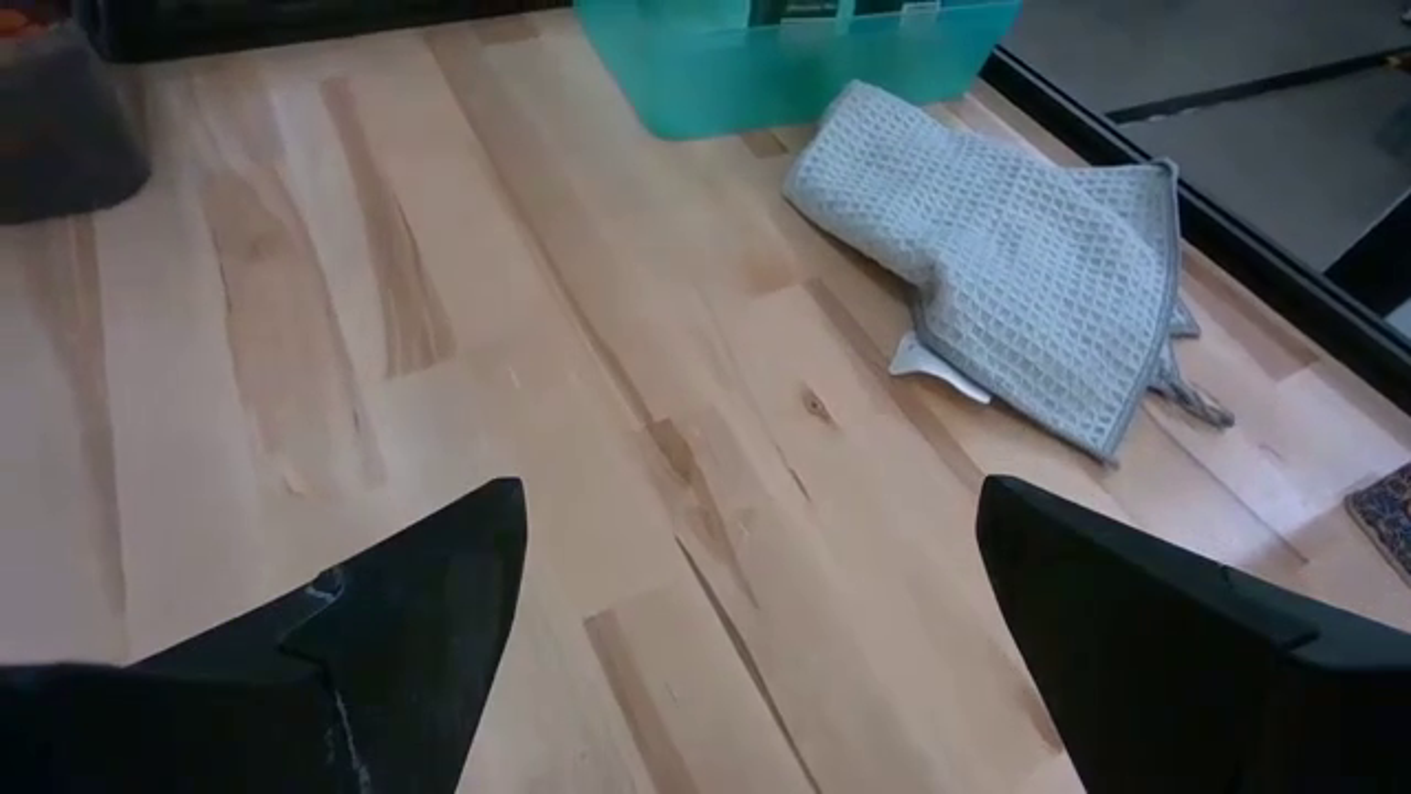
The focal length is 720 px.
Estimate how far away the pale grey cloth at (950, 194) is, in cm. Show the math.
True span: about 21.2 cm
Edges: (828, 116), (1171, 336)
Span in pixels = sqrt((1171 - 828)^2 + (336 - 116)^2) = 407 px
Depth = focal length * true span / span in pixels = 720 * 21.2 / 407 = 37.5 cm
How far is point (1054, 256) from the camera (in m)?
0.358
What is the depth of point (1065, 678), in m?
0.086
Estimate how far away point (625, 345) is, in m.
0.325
